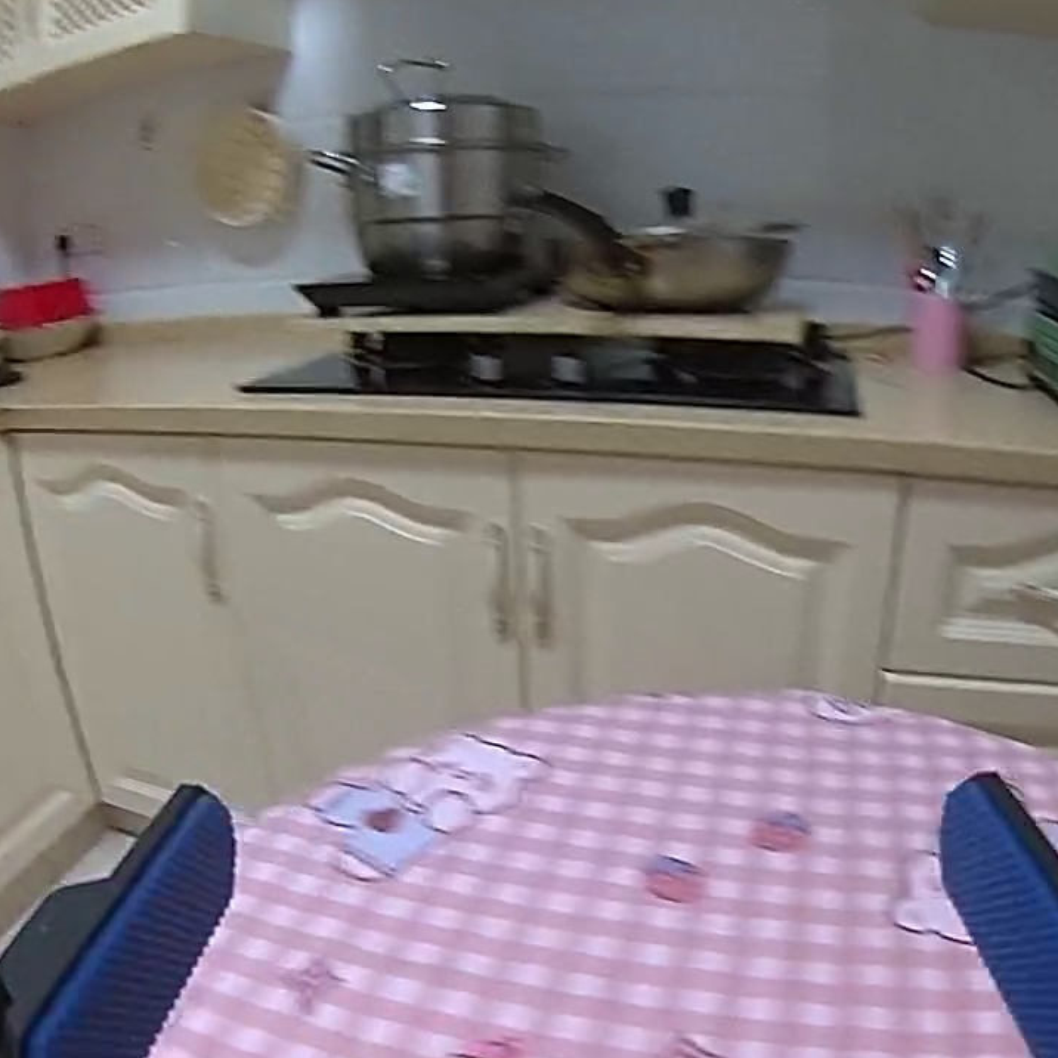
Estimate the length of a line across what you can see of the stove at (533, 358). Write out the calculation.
Physical size ≈ 70.7 cm
Opposite edges: (343, 351), (852, 371)
Size in the image = √((852 - 343)² + (371 - 351)²) = 509 px
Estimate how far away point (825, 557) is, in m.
0.909
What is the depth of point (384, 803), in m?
0.465
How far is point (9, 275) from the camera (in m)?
1.673
